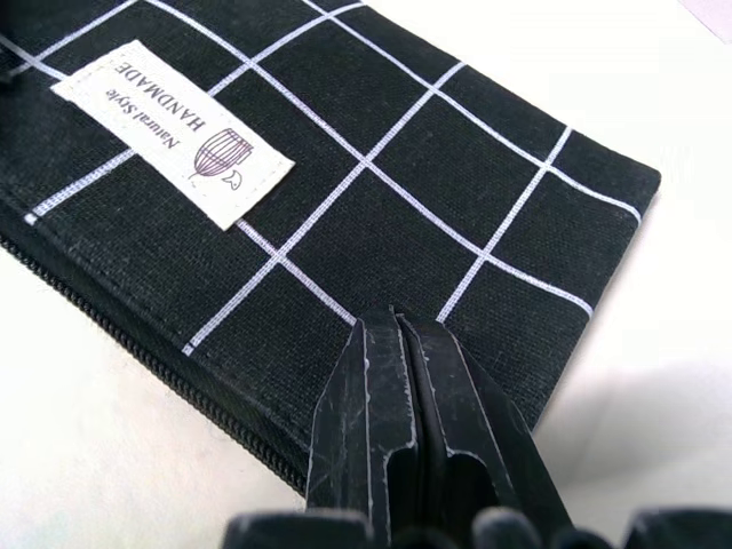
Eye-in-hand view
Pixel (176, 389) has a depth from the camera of 4 in.
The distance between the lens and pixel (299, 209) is 4 in.
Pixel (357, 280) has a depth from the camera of 4 in.
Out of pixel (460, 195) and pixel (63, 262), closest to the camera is pixel (63, 262).
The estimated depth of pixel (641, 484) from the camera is 4 in.
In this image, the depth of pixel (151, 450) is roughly 4 in.
